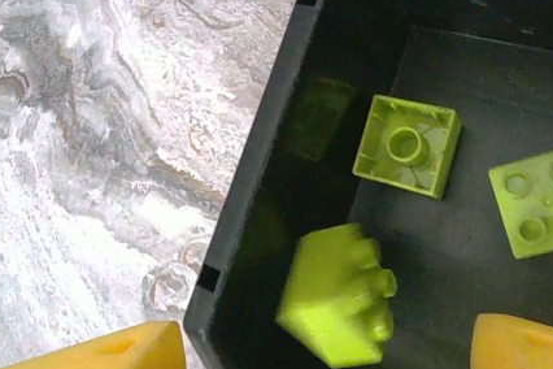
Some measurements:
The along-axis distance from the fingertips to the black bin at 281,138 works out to seven centimetres.
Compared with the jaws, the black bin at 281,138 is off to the left.
